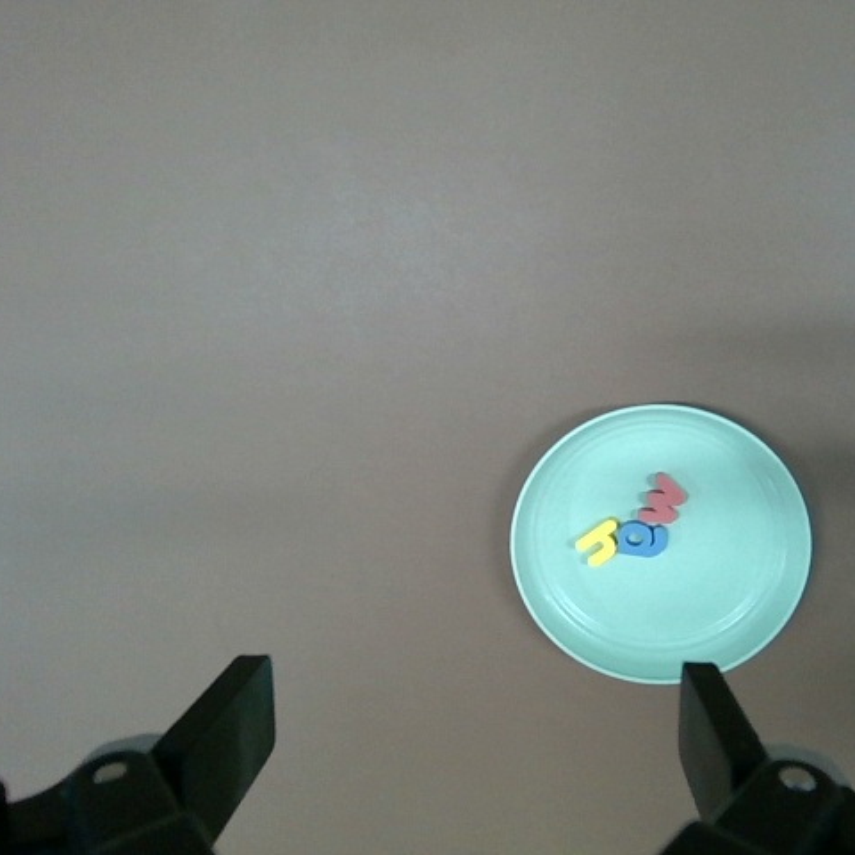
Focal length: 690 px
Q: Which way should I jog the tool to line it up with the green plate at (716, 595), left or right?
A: My answer: right.
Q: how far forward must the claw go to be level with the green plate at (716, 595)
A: That'd be 315 mm.
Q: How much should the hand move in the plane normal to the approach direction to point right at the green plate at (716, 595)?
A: Go 147 mm to the right and 79 mm down.
